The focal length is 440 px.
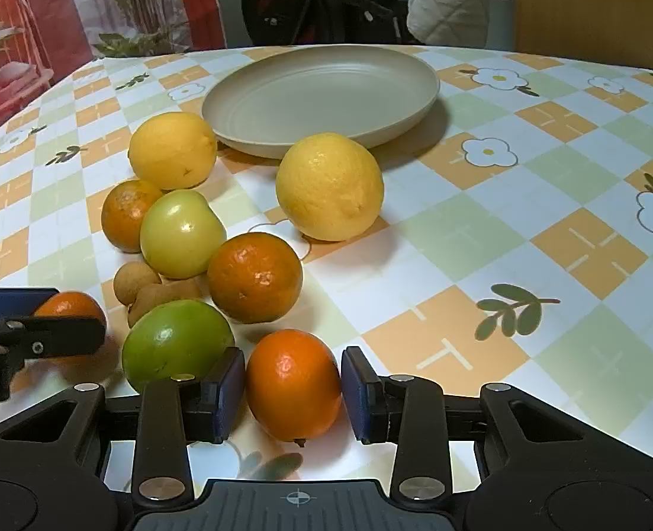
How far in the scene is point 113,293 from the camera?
0.787 ft

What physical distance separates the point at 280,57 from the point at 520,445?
16.46 inches

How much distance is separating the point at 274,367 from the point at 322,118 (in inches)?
10.15

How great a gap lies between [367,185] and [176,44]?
109.6 cm

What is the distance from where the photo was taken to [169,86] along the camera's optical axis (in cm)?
45.9

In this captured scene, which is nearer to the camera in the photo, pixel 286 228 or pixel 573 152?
pixel 286 228

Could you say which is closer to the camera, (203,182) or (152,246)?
(152,246)

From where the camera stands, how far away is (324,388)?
13.4 centimetres

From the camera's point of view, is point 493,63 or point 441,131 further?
point 493,63

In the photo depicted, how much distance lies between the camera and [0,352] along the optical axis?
0.381 feet

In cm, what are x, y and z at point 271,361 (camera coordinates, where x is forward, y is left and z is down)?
(13.3, 1.7, 2.9)

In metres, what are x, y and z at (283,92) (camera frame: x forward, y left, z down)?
(0.383, 0.038, -0.159)

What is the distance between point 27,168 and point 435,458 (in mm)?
469

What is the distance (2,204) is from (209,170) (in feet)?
0.755

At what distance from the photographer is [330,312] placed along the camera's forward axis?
21.5 centimetres

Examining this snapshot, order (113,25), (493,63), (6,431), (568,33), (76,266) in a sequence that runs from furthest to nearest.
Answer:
(113,25) → (568,33) → (493,63) → (76,266) → (6,431)

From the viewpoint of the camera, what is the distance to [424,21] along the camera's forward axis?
0.747m

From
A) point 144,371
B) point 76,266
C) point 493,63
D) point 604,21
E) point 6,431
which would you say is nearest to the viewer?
point 6,431

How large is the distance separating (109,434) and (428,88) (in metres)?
0.331

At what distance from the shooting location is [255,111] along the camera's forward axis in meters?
0.361

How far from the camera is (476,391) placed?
0.176 m

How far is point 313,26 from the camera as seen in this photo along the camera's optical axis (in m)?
1.207

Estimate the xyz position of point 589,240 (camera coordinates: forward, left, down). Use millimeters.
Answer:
(224, -153, -13)
